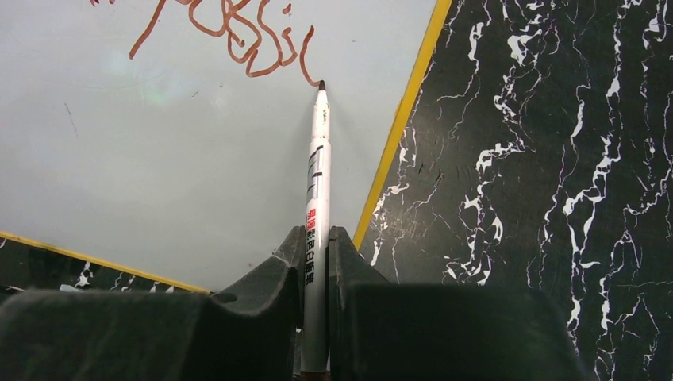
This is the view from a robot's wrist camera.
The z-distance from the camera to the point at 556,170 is thirty-eight centimetres.
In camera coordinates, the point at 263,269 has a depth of nine centimetres.
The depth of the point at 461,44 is forty centimetres.
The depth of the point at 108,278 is thirty-one centimetres.
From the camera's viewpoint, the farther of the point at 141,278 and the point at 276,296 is the point at 141,278.
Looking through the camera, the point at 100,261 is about twenty-nine centimetres away.
